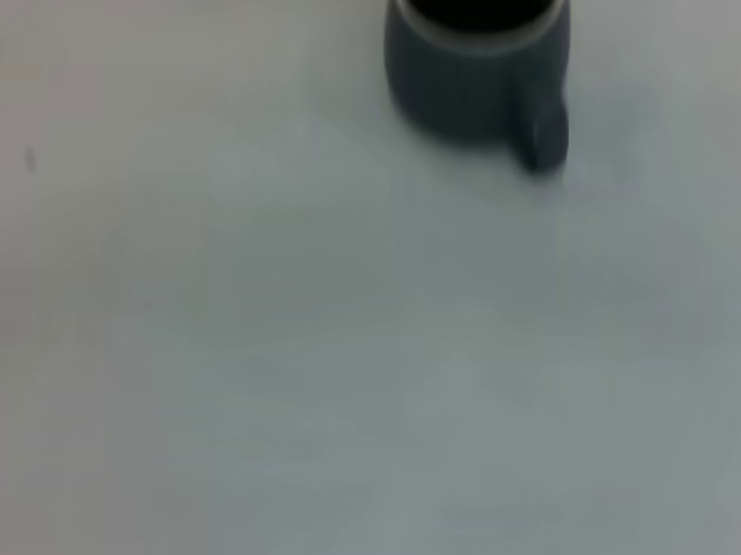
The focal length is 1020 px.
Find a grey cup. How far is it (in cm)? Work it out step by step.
Location: (476, 58)
Edge pixels: (385, 66), (566, 66)
Apparent span = 566 − 385 = 181 px
Physical span ≈ 8.9 cm
Depth = focal length × physical span ÷ apparent span = 1020 × 8.9 ÷ 181 = 50.2 cm
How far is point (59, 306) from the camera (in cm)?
51.1
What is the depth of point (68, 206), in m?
0.530
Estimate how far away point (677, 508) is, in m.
0.487
